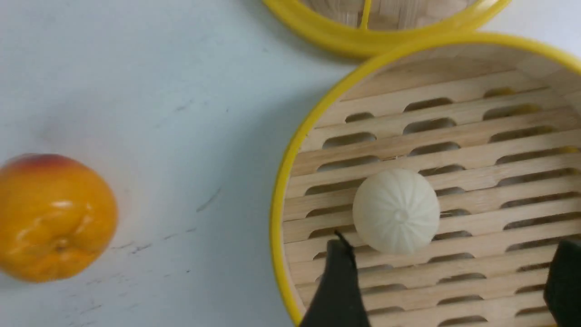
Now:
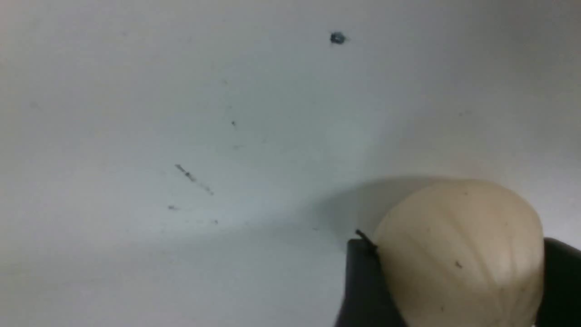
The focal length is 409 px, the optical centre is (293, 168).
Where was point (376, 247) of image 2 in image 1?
on the gripper
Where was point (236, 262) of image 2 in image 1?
out of view
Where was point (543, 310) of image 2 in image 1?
on the gripper
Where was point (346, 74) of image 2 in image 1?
out of view
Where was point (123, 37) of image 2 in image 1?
out of view
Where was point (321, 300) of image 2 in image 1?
out of view
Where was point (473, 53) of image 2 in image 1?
out of view
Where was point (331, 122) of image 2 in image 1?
out of view
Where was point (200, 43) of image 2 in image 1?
out of view
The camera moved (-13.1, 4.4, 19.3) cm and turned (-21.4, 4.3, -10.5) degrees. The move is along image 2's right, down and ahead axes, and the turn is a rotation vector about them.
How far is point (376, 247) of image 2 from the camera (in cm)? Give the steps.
Match in image 1: it moves with the camera, so can't triangulate
Depth by eye ≈ 11.4 cm
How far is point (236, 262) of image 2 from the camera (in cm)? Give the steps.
Match in image 1: out of view, so can't triangulate
Depth by eye ≈ 14.0 cm
